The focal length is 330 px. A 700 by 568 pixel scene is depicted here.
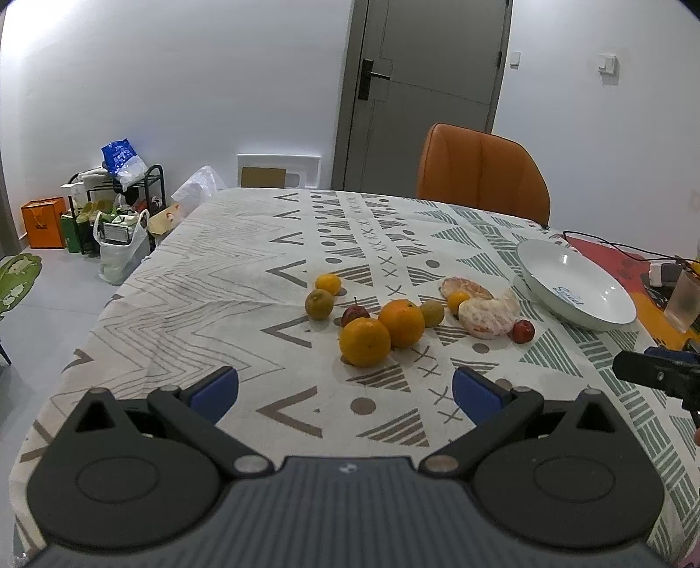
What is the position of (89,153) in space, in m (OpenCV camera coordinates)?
(-1.616, -0.869, 1.415)

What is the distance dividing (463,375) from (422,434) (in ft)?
0.34

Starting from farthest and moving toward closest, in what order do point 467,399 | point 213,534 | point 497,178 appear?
point 497,178, point 467,399, point 213,534

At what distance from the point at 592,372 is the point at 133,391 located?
0.43m

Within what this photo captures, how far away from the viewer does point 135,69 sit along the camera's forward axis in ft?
3.96

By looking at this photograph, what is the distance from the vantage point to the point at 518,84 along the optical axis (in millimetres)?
1295

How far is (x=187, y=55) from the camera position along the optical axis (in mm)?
1237

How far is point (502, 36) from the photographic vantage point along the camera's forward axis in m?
1.27

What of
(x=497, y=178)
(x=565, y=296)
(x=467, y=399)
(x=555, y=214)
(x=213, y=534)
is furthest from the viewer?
(x=555, y=214)

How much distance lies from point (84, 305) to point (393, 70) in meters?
2.03

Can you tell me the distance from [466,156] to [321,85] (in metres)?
1.04

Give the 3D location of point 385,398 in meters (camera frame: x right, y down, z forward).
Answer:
(0.028, 0.079, 0.231)

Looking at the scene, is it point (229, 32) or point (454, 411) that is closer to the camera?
point (454, 411)

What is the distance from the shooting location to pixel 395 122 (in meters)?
1.59

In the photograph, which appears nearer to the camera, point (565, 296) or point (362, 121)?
point (565, 296)

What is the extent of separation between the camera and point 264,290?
315 millimetres

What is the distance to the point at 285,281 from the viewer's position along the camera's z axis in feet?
1.09

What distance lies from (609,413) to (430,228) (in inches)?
18.15

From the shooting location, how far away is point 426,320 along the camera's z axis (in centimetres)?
29.8

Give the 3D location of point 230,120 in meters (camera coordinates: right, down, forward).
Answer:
(-0.628, -0.920, 1.498)

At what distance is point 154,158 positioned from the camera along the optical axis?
5.046 feet

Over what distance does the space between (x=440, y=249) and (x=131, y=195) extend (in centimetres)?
183.9
